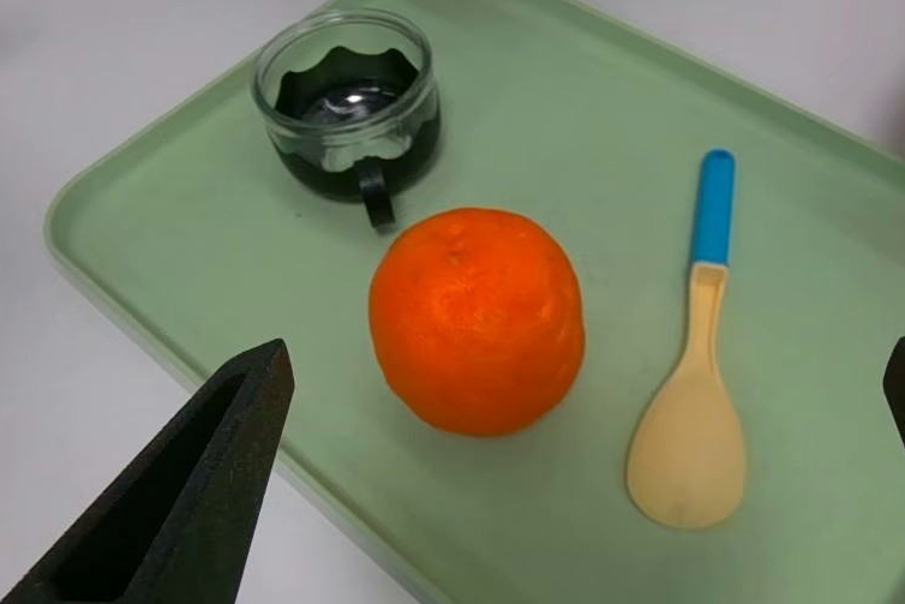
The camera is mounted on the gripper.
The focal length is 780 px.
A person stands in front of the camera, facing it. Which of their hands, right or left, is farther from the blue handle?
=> Right
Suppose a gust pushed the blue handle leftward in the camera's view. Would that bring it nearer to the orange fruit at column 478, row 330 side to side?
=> Yes
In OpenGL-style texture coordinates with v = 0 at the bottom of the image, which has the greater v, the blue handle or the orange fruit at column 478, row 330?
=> The blue handle
